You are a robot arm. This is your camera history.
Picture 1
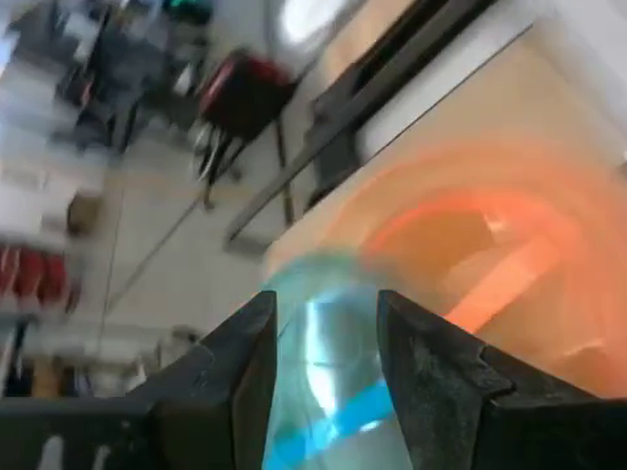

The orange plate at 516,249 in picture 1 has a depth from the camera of 0.14 m.
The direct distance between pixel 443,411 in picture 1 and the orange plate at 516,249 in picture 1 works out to 0.09 m.
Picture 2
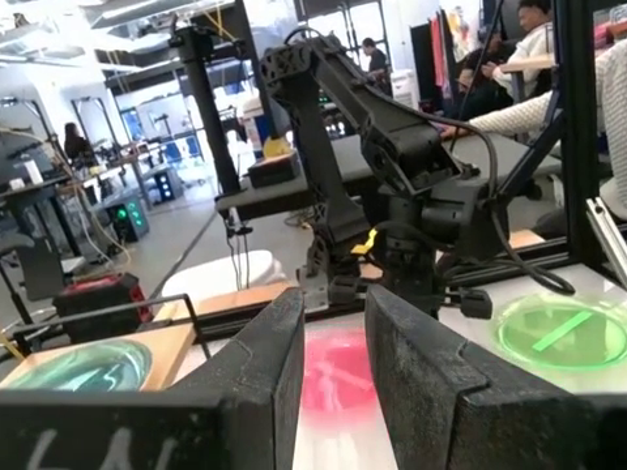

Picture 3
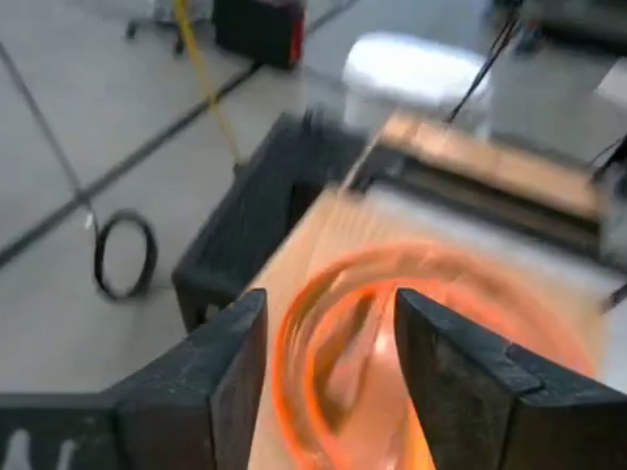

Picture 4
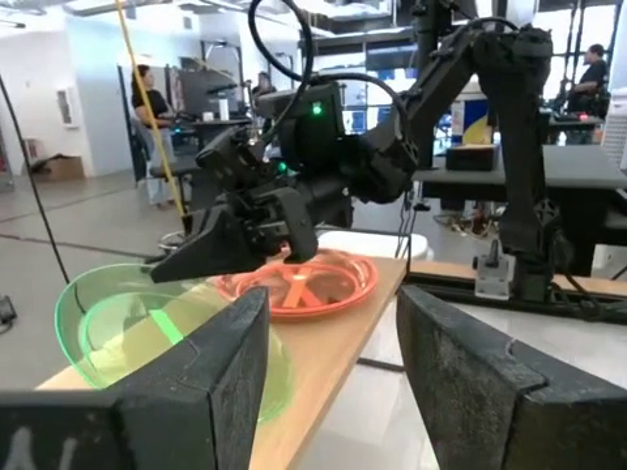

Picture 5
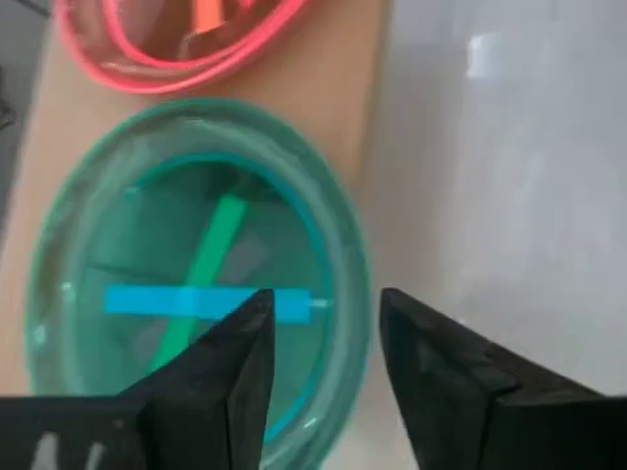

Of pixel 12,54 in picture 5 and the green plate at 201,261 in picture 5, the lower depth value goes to the green plate at 201,261 in picture 5.
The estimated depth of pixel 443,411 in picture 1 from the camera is 0.07 m.
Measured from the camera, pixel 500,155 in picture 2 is 1.10 m away.
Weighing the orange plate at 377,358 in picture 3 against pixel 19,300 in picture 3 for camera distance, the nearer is the orange plate at 377,358 in picture 3.
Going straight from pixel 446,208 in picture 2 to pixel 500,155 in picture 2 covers 0.79 m.
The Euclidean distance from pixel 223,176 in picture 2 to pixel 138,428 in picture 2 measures 1.05 m.
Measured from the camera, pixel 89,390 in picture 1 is 2.75 m away.
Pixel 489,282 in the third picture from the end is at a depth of 0.24 m.
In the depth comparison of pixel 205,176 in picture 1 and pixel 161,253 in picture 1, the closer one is pixel 205,176 in picture 1.
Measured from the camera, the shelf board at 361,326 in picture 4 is 0.36 m away.
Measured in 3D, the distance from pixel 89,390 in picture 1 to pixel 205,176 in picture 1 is 1.65 m.
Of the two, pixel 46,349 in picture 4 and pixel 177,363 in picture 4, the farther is pixel 46,349 in picture 4.
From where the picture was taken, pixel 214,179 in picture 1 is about 3.07 m away.
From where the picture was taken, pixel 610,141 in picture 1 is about 0.14 m away.
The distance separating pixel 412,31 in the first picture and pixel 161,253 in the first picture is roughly 3.51 m.
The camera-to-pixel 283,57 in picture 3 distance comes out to 2.38 m.
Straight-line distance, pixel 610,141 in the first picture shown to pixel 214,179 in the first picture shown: 3.07 m.
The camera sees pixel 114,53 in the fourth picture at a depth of 5.58 m.
